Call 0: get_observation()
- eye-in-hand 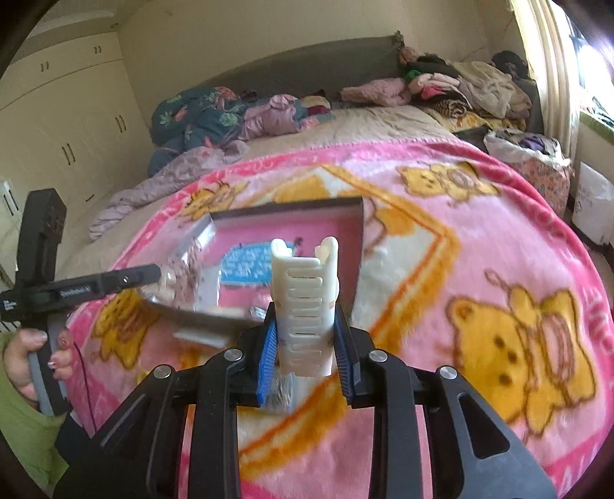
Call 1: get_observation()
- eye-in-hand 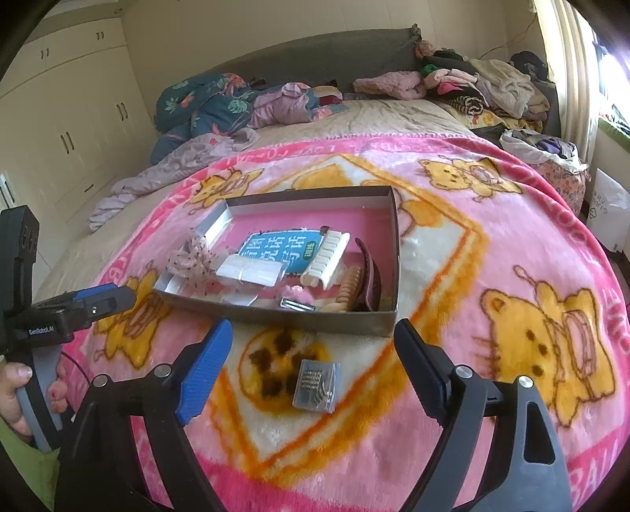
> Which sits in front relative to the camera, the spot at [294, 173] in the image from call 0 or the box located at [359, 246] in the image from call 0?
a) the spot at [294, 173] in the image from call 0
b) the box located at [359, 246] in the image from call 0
b) the box located at [359, 246] in the image from call 0
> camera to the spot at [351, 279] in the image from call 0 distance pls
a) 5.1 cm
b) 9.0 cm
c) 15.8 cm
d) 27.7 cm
d) 27.7 cm
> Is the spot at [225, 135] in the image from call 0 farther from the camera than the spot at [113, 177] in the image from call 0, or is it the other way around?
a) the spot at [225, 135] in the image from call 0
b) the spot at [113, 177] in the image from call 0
b) the spot at [113, 177] in the image from call 0
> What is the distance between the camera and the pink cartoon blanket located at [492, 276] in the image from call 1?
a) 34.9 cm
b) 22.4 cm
b) 22.4 cm
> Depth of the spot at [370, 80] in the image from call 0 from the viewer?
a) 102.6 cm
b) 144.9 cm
b) 144.9 cm
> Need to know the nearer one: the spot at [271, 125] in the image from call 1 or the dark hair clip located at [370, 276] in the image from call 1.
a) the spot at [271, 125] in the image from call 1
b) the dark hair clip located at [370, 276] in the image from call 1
b) the dark hair clip located at [370, 276] in the image from call 1
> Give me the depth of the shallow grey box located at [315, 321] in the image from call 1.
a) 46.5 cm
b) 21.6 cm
b) 21.6 cm
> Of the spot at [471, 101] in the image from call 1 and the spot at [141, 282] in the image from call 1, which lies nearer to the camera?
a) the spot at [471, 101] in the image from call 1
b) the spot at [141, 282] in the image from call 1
b) the spot at [141, 282] in the image from call 1
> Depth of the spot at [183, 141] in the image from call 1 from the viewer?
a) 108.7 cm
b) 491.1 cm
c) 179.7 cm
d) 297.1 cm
a) 108.7 cm
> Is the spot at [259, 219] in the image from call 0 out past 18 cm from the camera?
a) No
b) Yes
b) Yes
